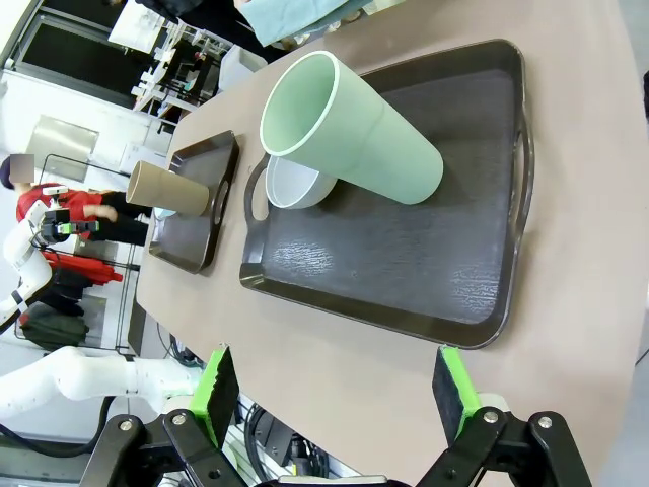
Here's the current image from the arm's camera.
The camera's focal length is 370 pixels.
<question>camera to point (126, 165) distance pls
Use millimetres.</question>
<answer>3745 millimetres.</answer>
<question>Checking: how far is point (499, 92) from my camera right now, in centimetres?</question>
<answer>30.5 centimetres.</answer>
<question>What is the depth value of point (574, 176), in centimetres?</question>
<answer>24.7 centimetres.</answer>
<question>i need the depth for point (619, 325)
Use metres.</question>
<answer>0.202 metres.</answer>
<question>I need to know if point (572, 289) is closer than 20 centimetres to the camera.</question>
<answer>No.</answer>
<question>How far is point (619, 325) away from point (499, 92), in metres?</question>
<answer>0.236 metres.</answer>
